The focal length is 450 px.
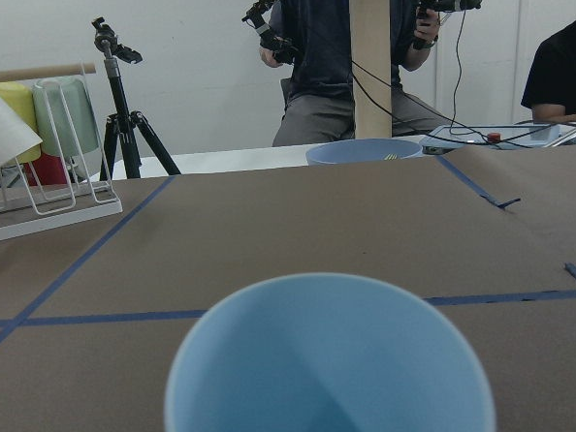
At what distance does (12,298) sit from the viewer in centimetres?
36.2

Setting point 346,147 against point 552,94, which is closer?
point 346,147

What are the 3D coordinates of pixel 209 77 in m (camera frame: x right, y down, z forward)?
(-0.420, -0.749, 2.431)

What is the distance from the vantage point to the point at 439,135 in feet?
3.784

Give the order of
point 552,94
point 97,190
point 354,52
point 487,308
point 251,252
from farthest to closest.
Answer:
point 552,94, point 354,52, point 97,190, point 251,252, point 487,308

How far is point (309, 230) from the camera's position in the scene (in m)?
0.442

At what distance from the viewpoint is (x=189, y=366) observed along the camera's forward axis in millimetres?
156

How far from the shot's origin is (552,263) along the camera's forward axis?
338 millimetres

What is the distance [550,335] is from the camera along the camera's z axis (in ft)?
0.852

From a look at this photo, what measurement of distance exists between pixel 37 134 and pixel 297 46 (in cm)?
124.0

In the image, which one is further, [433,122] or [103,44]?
[433,122]

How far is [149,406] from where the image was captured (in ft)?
0.774

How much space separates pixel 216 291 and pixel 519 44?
2553mm

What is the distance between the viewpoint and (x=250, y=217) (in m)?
0.493

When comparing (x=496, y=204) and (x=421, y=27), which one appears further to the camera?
(x=421, y=27)

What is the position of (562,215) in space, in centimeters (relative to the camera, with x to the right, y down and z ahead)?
(25.5, 0.0, 41.8)

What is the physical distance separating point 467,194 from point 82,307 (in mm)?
399

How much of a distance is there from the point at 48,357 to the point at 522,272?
329mm

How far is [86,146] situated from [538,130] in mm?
1004

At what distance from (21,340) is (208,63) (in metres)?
2.298

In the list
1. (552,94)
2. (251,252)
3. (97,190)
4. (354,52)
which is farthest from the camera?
(552,94)

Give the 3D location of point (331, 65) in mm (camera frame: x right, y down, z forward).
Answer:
(150, -525, 1574)

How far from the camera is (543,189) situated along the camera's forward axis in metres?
0.490
